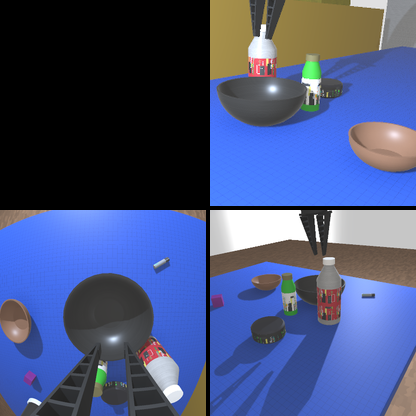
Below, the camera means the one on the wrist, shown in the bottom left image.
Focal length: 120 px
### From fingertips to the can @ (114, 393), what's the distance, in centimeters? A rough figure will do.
I'd put it at 25 cm.

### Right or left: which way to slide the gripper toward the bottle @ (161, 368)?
right

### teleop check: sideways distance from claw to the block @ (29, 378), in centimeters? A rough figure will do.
From here, 28 cm to the left.

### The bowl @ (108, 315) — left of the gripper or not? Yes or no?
yes

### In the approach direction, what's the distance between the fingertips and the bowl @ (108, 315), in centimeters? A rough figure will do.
The bowl @ (108, 315): 15 cm.

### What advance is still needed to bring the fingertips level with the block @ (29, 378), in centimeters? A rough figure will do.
10 cm.

